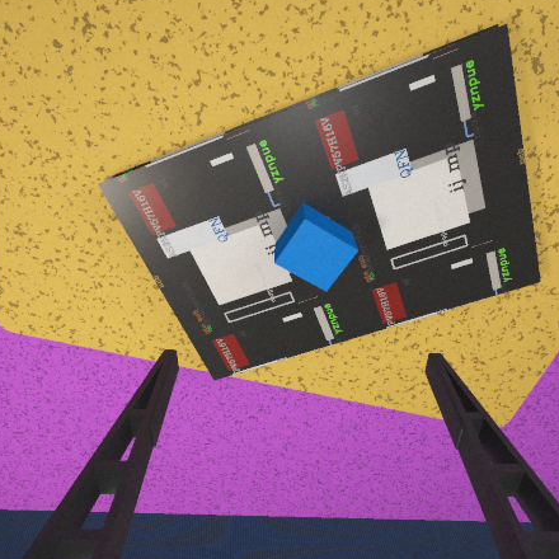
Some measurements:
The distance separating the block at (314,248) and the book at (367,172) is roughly 5.6 cm.
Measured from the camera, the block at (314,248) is 25.3 cm away.
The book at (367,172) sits 25.7 cm from the camera.
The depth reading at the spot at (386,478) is 41.3 cm.
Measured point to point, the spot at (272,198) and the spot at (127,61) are 11.0 cm apart.
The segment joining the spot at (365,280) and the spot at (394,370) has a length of 9.5 cm.
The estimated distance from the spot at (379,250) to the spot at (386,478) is 24.1 cm.
